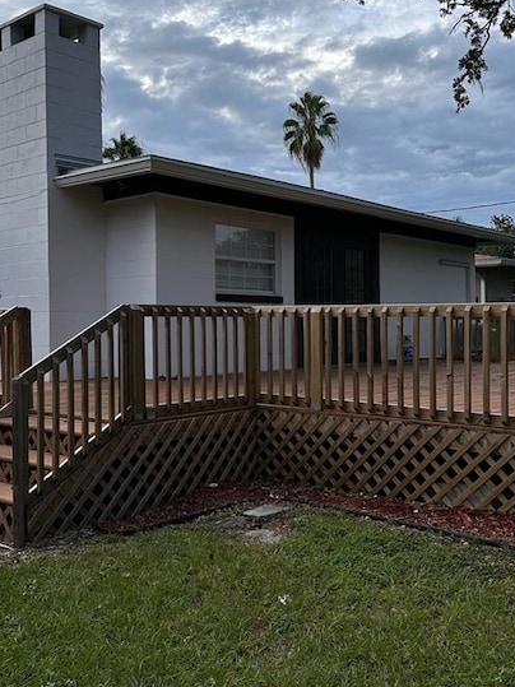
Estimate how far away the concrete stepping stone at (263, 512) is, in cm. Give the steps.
Edges: (244, 517), (288, 506)
Physical size ~ 33.9 cm
Size in pixels = sqrt((288 - 244)**2 + (517 - 506)**2) = 45 px
Focal length ~ 720 px
Depth = focal length * physical size / size in pixels = 720 * 33.9 / 45 = 542.4 cm
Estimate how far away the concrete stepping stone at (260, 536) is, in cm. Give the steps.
Edges: (244, 534), (282, 539)
Physical size ~ 25.5 cm
Size in pixels = sqrt((282 - 244)**2 + (539 - 534)**2) = 38 px
Depth = focal length * physical size / size in pixels = 720 * 25.5 / 38 = 483.2 cm
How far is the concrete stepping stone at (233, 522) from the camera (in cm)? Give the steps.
Edges: (215, 521), (247, 522)
Physical size ~ 22.9 cm
Size in pixels = sqrt((247 - 215)**2 + (522 - 521)**2) = 32 px
Depth = focal length * physical size / size in pixels = 720 * 22.9 / 32 = 515.2 cm
